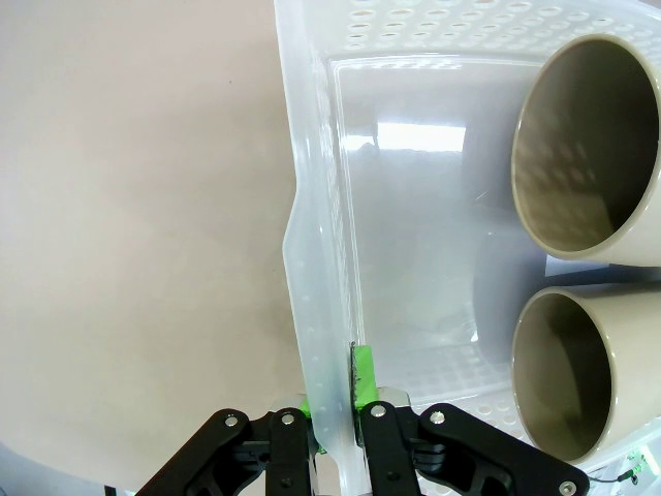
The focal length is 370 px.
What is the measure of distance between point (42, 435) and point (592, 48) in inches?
19.65

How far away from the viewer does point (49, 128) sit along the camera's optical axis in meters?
0.172

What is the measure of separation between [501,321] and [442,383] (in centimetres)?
5.2

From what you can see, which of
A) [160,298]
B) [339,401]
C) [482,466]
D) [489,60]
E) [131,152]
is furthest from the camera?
[160,298]

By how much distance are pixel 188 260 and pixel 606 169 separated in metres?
0.225

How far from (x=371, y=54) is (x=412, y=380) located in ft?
0.586

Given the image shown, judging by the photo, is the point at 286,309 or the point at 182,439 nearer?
the point at 286,309

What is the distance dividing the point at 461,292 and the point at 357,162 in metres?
0.088

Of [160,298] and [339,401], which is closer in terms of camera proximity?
[339,401]

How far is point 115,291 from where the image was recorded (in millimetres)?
204

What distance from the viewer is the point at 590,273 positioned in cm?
18.4

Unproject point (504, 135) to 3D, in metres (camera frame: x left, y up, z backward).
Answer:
(-0.086, 0.058, -0.165)

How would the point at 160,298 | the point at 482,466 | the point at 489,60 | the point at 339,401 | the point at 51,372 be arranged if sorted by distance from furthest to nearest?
1. the point at 51,372
2. the point at 160,298
3. the point at 489,60
4. the point at 339,401
5. the point at 482,466

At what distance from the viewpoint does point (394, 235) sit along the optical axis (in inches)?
7.24

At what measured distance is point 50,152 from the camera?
177 mm

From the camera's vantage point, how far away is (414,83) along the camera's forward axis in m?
0.159

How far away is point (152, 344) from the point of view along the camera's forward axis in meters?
0.215

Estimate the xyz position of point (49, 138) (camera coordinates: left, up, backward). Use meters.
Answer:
(0.171, 0.069, -0.174)

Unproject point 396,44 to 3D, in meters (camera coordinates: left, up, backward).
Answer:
(-0.029, 0.090, -0.143)

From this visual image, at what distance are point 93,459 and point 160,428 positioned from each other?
0.121 metres

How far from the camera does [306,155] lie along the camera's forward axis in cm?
9.8

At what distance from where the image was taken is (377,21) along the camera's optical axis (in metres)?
0.119

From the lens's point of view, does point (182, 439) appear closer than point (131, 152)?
No
